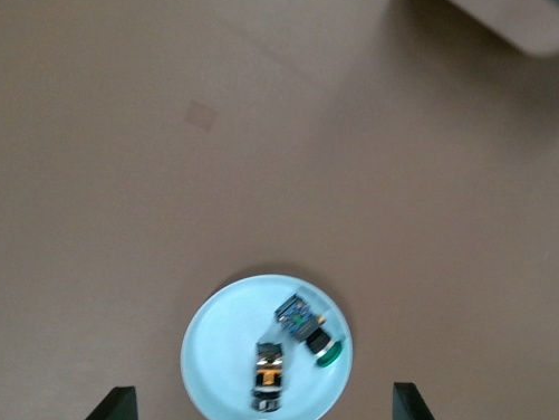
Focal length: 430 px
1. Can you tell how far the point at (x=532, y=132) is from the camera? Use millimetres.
about 489 mm
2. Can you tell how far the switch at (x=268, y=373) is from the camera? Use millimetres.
about 445 mm
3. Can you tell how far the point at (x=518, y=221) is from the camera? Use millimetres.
about 494 mm
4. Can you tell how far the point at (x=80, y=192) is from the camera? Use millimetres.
about 456 mm
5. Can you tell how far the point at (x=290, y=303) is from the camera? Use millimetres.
about 456 mm
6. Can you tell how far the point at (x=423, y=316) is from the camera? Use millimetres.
about 492 mm
